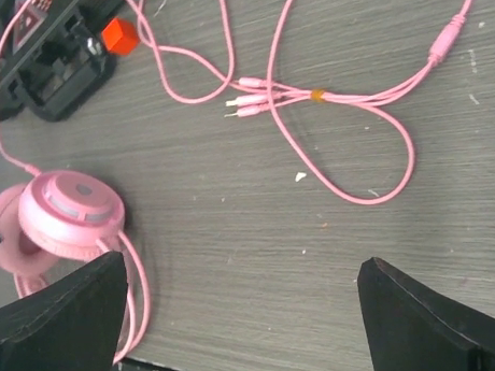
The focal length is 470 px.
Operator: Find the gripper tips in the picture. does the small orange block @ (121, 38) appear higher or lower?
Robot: higher
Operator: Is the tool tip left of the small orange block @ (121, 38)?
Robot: no
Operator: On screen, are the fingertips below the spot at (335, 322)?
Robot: no
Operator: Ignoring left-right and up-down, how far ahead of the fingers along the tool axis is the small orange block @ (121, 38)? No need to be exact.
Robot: 36 centimeters
